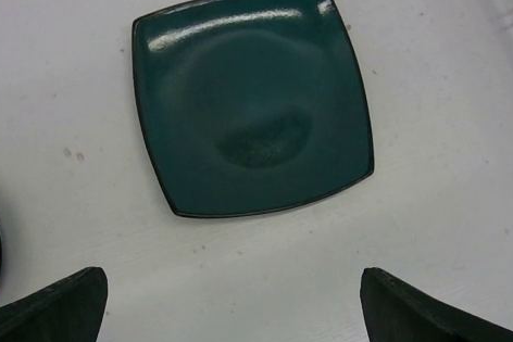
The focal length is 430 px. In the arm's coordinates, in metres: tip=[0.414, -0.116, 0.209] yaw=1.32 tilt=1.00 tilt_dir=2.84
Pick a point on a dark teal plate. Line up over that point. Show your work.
Dark teal plate: pixel (252, 101)
Spot straight below the gripper: (224, 278)
Gap right in the image ≈ 0.022 m
Gap up in the image ≈ 0.142 m
Image right, in the arm's axes = (cos(yaw), sin(yaw)) = (cos(1.32), sin(1.32)) = (0.248, 0.969)
Image up, in the arm's axes = (-sin(yaw), cos(yaw)) = (-0.969, 0.248)
Move = gap right × image right + gap up × image up = 0.022 × (0.248, 0.969) + 0.142 × (-0.969, 0.248) = (-0.132, 0.057) m
Target = tip + move = (0.414, -0.116) + (-0.132, 0.057) = (0.282, -0.059) m
Distance to move = √((-0.132)² + 0.057²) = 0.144 m
Lined up before the move (within 0.02 m)? 0.144 ≥ 0.02, so no
